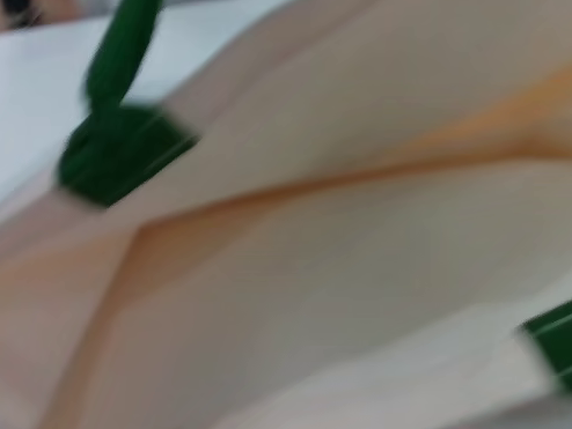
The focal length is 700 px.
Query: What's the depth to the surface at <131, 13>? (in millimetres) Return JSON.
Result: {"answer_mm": 221}
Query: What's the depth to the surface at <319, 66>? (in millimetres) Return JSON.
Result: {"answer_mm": 266}
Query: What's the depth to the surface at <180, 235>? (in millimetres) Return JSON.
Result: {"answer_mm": 367}
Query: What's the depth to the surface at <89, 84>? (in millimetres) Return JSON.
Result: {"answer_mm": 212}
